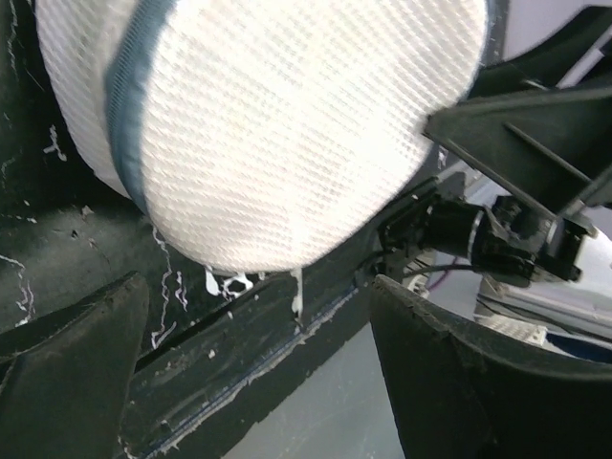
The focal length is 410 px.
How far is the point at <234, 119> from me, looking through this camera? No need to be exact. 0.14m
Please report the distance between the lens and the point at <577, 233>. No need to be exact. 0.41m
What distance is there between the point at <426, 316> and the point at <400, 104>? No need to be exact. 0.11m
